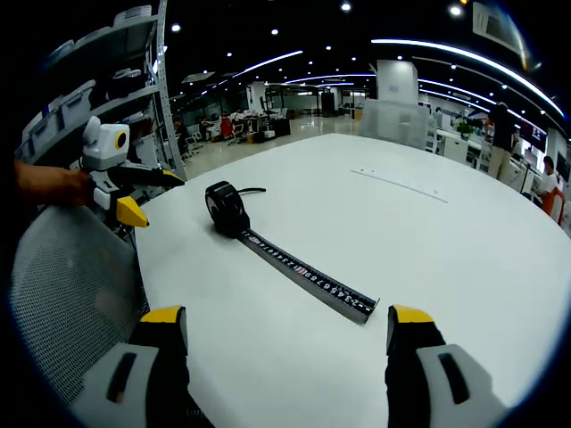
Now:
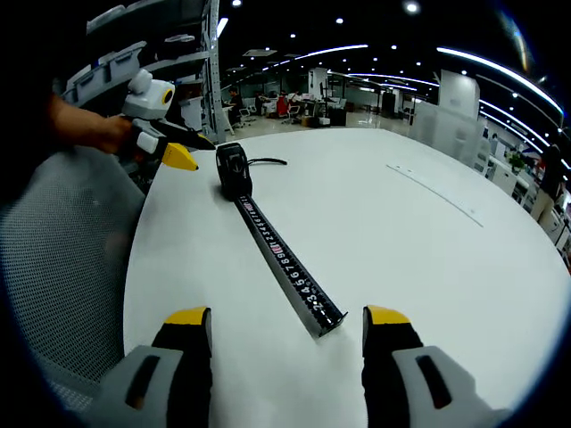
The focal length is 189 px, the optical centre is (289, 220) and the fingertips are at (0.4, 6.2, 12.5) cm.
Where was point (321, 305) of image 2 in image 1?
[357, 301]
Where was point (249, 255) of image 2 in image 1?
[273, 281]
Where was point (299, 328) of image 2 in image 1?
[347, 323]
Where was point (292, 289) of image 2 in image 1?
[330, 297]
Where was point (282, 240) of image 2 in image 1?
[302, 262]
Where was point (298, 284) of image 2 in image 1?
[333, 292]
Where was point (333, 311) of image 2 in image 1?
[367, 301]
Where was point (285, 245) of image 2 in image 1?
[306, 265]
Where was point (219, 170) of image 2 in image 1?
[212, 211]
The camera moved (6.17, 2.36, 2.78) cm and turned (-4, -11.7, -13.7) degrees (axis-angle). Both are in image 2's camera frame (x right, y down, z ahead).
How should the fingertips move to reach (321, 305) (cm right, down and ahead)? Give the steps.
In image 1: (357, 301)
Lens distortion: too large to triangulate
Depth by eye ≈ 14.2 cm
Right of the camera ≈ 2.6 cm
Down from the camera ≈ 7.0 cm
From the fingertips = (right, down, depth) - fingertips = (2.6, 7.0, 14.2) - (0.4, 6.2, 12.5) = (2.2, 0.8, 1.7) cm
If I closed now, would that point be between the fingertips? no
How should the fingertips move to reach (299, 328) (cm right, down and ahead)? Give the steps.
In image 1: (347, 323)
Lens distortion: too large to triangulate
Depth by eye ≈ 14.1 cm
Right of the camera ≈ 0.9 cm
Down from the camera ≈ 9.2 cm
From the fingertips = (right, down, depth) - fingertips = (0.9, 9.2, 14.1) - (0.4, 6.2, 12.5) = (0.5, 3.0, 1.6) cm
If I closed now, would that point be between the fingertips? no
